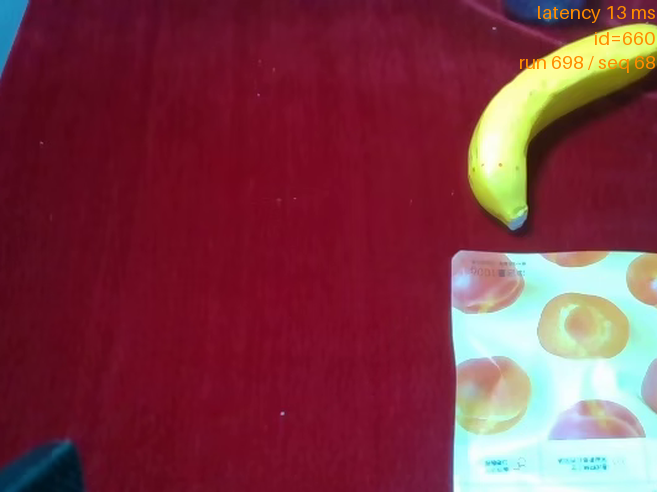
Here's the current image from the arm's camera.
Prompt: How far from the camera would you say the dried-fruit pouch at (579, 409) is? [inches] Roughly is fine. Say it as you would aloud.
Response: Fourteen inches

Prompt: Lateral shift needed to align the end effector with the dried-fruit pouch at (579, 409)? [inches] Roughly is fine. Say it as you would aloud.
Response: Four inches right

